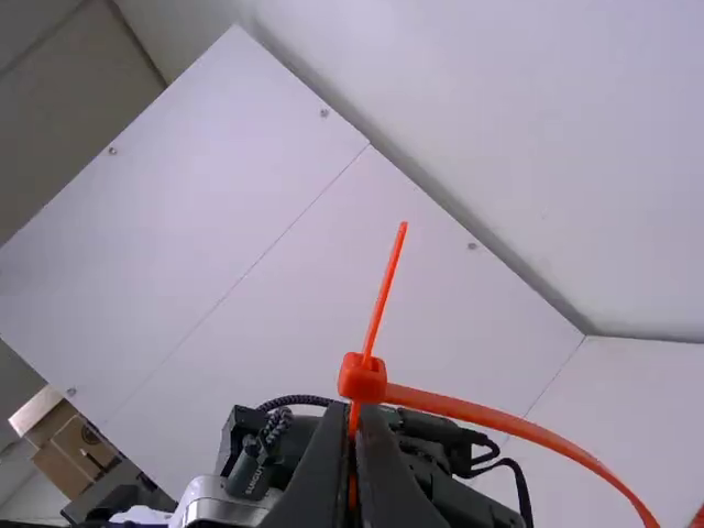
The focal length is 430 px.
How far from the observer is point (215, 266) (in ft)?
2.759

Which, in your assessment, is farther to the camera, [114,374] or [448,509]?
[114,374]

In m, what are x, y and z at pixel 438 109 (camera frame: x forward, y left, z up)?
(0.738, -0.145, 0.274)

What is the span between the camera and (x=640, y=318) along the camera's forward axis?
2.409 feet

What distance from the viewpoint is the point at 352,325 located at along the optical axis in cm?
84.9

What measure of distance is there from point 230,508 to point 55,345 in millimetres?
829

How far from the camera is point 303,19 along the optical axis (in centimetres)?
84.5

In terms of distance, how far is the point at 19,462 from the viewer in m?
3.638

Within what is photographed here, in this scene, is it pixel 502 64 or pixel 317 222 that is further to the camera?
pixel 317 222

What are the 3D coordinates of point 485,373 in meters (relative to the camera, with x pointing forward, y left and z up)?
(0.854, -0.262, -0.207)

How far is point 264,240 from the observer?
2.799ft

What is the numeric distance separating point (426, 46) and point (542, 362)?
2.062 ft

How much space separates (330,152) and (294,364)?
430 millimetres

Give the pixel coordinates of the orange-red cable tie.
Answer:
(361, 377)

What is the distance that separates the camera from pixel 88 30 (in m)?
1.606

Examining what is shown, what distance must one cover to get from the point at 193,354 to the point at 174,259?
188 millimetres

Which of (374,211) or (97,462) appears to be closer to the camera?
(374,211)

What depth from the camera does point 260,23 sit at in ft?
3.250
